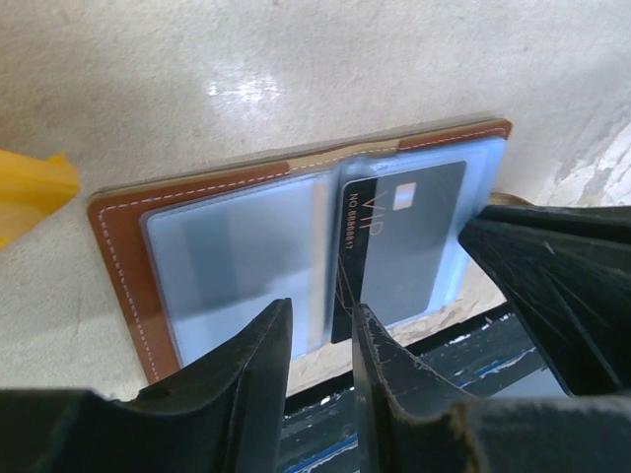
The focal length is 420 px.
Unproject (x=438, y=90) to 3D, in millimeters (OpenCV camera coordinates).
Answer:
(45, -53, 151)

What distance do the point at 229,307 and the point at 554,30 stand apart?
16.5 cm

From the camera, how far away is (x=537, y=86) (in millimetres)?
174

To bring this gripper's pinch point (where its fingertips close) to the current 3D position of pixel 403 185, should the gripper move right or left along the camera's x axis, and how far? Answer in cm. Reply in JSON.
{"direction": "right", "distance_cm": 3.1}

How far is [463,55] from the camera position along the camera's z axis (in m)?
0.147

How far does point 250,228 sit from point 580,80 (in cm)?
16.4

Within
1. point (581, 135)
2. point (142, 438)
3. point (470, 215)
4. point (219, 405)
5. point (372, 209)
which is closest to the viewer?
point (142, 438)

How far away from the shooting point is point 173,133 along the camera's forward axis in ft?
0.385

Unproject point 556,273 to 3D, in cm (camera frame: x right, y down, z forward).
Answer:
(8.7, 1.3, 14.6)

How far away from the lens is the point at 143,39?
0.102 m

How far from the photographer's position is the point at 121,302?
135 mm

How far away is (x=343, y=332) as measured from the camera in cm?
19.4

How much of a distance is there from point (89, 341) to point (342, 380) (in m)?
0.141

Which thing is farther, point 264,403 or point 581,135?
point 581,135

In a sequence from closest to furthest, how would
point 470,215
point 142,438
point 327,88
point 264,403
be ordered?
1. point 142,438
2. point 264,403
3. point 327,88
4. point 470,215

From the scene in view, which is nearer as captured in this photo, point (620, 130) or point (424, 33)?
point (424, 33)

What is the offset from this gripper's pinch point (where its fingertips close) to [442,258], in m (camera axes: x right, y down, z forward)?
(0.056, -0.015, 0.044)

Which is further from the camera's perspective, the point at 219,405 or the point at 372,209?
the point at 372,209

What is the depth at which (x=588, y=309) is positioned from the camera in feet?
0.468

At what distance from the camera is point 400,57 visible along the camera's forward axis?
13.6 centimetres

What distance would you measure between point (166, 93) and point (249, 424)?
3.25 inches

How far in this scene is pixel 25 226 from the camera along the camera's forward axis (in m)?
0.082

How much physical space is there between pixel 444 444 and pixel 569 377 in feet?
0.473

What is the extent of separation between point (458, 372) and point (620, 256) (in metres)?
0.203

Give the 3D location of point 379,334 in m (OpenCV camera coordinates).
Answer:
(0.016, 0.025, 0.108)

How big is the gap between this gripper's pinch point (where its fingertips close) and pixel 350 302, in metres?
0.036

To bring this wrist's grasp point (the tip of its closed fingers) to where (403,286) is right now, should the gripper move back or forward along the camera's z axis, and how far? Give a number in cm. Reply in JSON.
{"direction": "forward", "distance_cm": 4.3}
